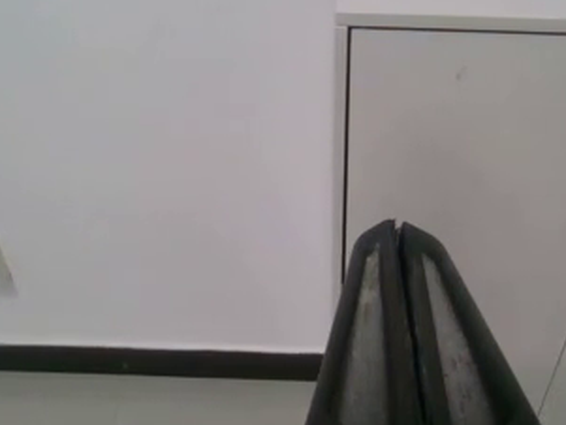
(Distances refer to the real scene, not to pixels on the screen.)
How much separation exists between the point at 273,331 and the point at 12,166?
0.466 m

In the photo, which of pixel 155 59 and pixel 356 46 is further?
pixel 155 59

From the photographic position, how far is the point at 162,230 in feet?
3.063

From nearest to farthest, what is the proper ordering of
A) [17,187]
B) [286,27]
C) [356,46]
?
[356,46] < [286,27] < [17,187]

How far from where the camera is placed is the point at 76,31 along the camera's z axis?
770 millimetres

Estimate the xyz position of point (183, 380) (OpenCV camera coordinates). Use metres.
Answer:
(-0.178, 0.305, 1.119)

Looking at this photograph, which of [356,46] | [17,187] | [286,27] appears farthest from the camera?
[17,187]

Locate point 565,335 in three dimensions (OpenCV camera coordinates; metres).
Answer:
(0.301, 0.130, 0.623)

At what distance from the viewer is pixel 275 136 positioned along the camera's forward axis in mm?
821

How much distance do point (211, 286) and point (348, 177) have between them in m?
0.528

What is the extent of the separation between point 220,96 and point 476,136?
0.392m

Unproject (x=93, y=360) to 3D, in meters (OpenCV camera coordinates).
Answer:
(-0.333, 0.263, 1.115)

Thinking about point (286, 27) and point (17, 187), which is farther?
point (17, 187)

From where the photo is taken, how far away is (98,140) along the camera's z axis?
2.799ft

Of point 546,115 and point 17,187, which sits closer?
point 546,115

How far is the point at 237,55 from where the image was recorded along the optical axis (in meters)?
0.761

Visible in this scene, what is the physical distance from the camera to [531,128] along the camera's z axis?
0.481 meters

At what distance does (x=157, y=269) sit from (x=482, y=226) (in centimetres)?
58.5

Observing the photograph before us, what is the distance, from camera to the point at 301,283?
3.202 feet

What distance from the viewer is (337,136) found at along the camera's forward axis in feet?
1.613

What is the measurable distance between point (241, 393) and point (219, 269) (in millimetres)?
261

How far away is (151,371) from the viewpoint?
1119 mm

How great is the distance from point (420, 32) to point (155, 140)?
481 mm
